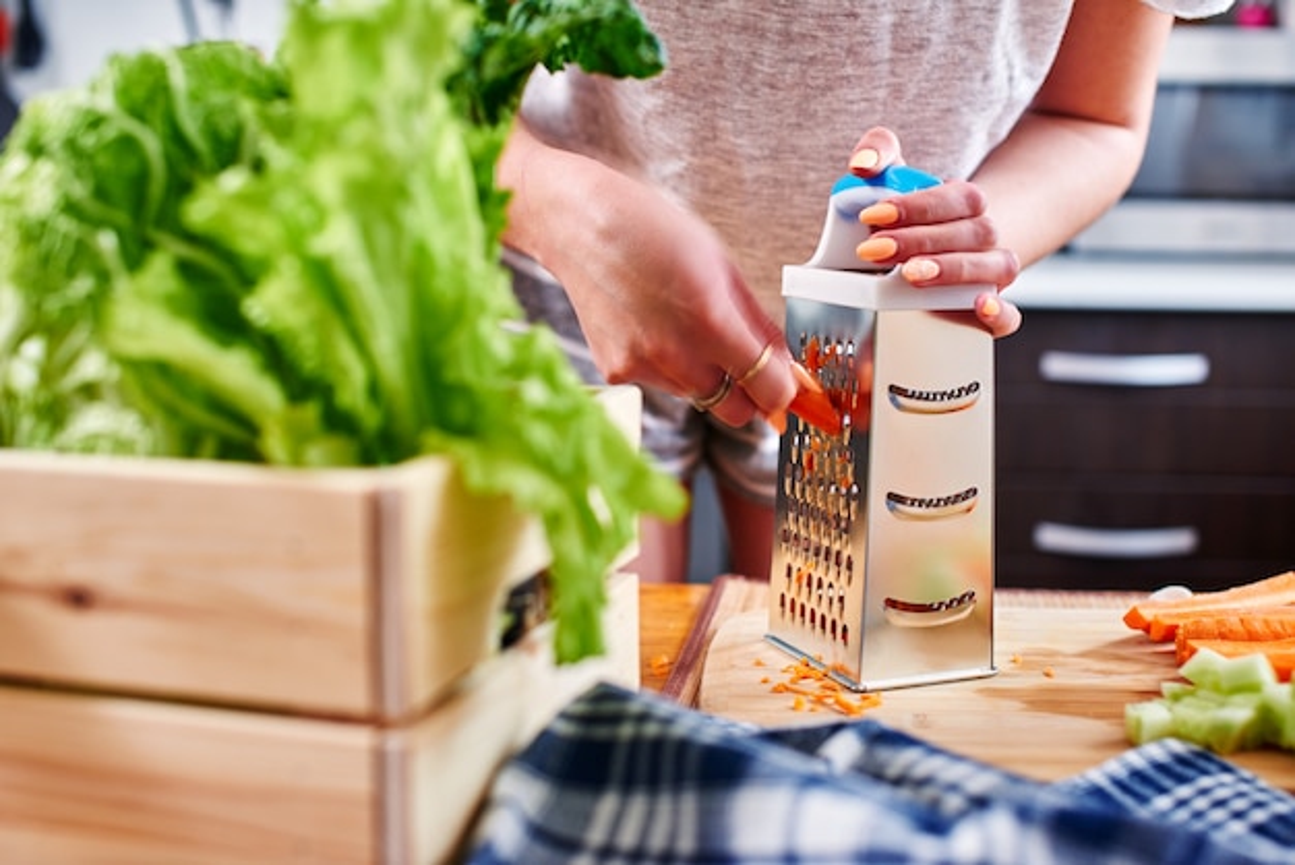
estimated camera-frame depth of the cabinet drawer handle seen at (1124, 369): 185.9 cm
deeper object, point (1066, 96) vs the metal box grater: point (1066, 96)
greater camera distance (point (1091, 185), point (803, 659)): point (1091, 185)
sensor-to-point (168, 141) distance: 75.1 cm
